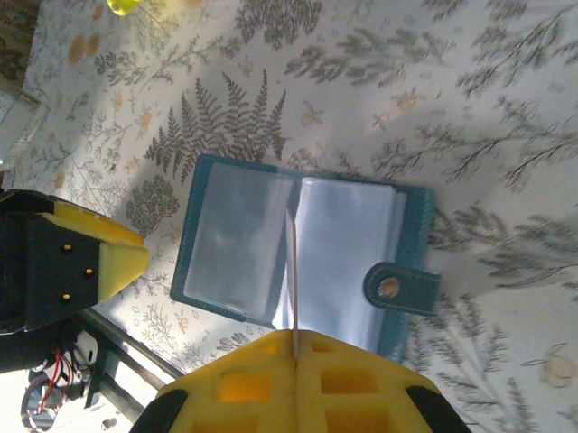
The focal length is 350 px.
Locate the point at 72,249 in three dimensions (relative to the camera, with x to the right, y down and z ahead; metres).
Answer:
(-0.116, 0.018, 0.186)

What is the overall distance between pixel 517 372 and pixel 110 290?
21.3 centimetres

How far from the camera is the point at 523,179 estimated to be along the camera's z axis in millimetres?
163

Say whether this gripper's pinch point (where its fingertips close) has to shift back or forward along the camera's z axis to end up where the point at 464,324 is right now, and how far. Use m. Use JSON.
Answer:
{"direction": "forward", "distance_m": 0.077}

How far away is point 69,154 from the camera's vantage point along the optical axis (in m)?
0.409

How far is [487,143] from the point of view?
17.3 cm

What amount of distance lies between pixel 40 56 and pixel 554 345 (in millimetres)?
636

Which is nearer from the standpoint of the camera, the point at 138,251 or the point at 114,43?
the point at 138,251

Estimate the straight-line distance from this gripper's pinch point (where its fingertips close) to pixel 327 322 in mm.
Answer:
111

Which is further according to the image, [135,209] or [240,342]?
[135,209]

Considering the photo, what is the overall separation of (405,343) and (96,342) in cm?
28.3

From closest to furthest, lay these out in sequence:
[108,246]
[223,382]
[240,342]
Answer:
[223,382], [108,246], [240,342]

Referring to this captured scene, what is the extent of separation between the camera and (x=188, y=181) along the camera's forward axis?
29.1cm

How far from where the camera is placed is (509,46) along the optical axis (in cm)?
17.2

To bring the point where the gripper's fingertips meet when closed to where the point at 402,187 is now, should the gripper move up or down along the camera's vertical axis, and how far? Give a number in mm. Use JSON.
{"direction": "up", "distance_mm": 51}

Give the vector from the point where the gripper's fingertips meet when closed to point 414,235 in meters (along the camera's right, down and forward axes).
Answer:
(0.063, -0.025, 0.090)

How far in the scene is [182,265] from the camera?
241mm

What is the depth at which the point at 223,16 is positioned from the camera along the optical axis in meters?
0.289

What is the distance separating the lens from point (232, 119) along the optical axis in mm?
270

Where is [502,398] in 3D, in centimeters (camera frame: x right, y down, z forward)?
(9.6, 8.3, 15.9)

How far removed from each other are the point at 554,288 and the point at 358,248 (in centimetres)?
9.1

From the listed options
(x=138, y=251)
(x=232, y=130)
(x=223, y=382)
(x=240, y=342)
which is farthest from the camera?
(x=232, y=130)

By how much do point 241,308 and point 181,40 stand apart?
244 millimetres

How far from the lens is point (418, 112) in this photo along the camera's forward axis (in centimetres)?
19.3

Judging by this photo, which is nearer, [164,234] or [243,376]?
[243,376]

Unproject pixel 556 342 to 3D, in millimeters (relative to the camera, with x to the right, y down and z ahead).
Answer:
(115, 55, 151)

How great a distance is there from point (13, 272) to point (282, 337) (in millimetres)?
168
